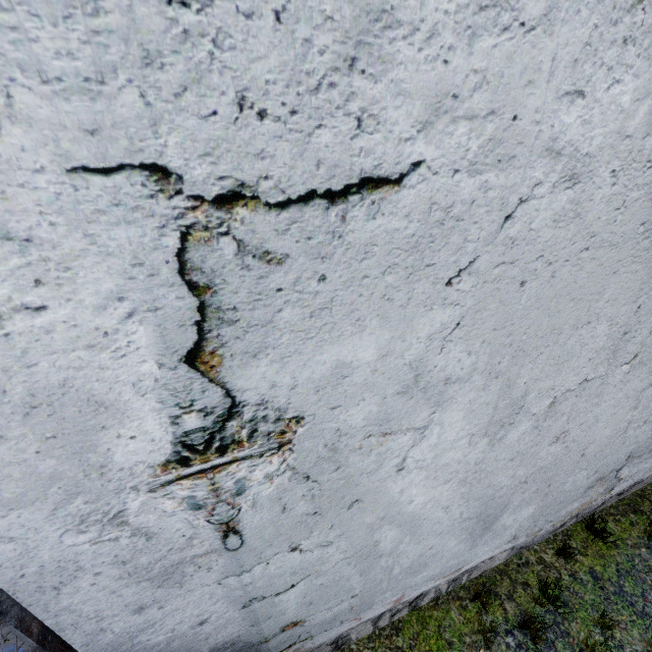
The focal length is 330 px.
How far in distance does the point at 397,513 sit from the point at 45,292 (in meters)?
2.84

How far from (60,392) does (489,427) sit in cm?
274

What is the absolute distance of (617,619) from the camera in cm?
414

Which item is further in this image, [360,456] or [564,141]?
[360,456]

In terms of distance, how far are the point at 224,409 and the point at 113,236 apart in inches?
34.4

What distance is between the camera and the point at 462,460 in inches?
107

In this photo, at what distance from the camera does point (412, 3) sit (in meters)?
1.04

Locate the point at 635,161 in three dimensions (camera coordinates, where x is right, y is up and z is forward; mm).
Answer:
(1651, 878, 1740)

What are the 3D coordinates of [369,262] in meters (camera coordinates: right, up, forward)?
(0.19, 0.28, 1.45)

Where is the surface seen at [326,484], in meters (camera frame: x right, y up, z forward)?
(0.00, -1.05, 2.17)

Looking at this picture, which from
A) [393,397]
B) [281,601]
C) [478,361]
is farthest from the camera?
[281,601]

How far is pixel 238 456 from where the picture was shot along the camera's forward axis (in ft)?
5.74

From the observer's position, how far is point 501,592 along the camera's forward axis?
4.42m

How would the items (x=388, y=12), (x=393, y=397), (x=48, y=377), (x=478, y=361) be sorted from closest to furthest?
(x=388, y=12) < (x=48, y=377) < (x=393, y=397) < (x=478, y=361)

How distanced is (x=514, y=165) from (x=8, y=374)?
2190 mm

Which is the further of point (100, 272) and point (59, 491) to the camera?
point (59, 491)

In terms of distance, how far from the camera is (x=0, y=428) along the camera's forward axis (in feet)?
4.01

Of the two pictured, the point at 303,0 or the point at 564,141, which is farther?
the point at 564,141

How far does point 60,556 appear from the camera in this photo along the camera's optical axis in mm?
1639

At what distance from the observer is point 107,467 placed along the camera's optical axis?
1.48m

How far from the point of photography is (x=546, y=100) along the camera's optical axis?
4.51 ft

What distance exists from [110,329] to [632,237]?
9.55 feet

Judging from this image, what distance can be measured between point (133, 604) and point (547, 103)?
3.51 meters
